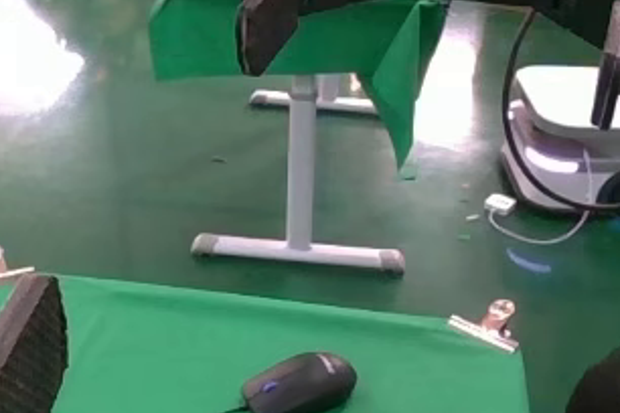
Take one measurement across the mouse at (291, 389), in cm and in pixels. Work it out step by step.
Physical size ≈ 10.2 cm
Endpoints: (245, 405), (353, 369)
Size in pixels = √((353 − 245)² + (405 − 369)²) = 114 px
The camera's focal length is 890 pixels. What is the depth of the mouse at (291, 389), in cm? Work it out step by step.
Depth = focal length × physical size / size in pixels = 890 × 10.2 / 114 = 79.6 cm
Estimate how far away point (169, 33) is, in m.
1.788
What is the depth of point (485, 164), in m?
2.734
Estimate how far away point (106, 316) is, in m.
0.888
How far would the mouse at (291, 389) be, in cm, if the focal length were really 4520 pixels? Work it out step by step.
Depth = focal length × physical size / size in pixels = 4520 × 10.2 / 114 = 404.4 cm
